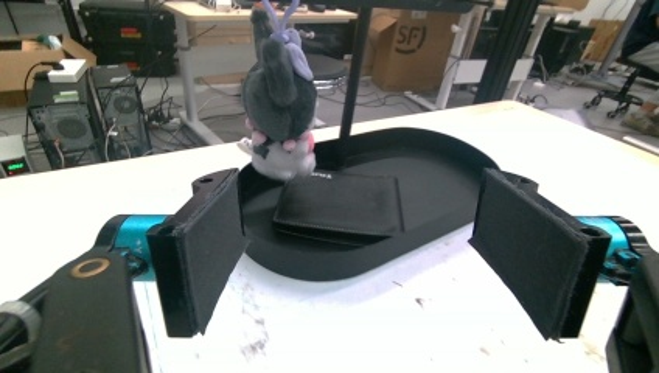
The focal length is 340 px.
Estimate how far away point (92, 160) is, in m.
1.241
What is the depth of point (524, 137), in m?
0.527
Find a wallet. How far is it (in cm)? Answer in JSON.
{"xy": [342, 205], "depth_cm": 30.4}
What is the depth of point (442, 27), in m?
2.404
